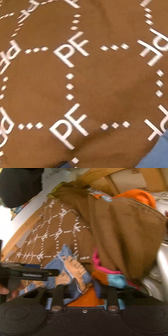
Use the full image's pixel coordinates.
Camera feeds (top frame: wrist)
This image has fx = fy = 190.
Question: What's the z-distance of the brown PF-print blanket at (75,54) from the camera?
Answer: It's roughly 17.7 centimeters from the lens.

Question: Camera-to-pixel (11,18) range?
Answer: 23.8 centimeters or so.

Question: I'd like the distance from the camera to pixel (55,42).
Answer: Maybe 18.8 centimeters.

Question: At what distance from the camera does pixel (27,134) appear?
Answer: That's 16.1 centimeters.

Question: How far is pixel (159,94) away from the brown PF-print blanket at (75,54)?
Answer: It comes to 8.3 centimeters.

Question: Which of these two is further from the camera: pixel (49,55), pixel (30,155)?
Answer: Pixel (49,55) is farther.

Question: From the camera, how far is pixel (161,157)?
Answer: About 12.9 centimeters from the camera.

